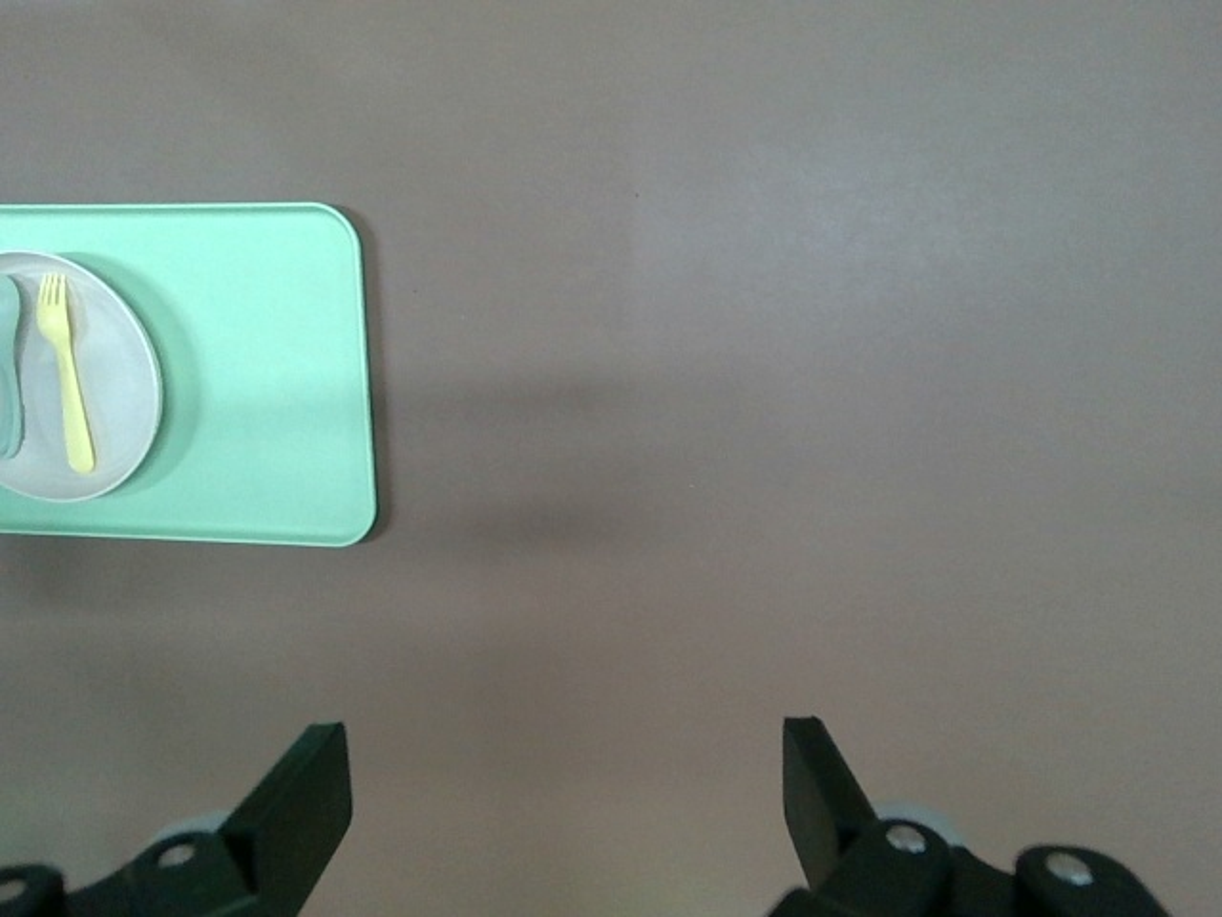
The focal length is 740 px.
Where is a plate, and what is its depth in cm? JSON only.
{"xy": [104, 390], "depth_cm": 59.3}
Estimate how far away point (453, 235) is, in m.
0.55
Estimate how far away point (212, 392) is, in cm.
58.7
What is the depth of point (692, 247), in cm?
52.9
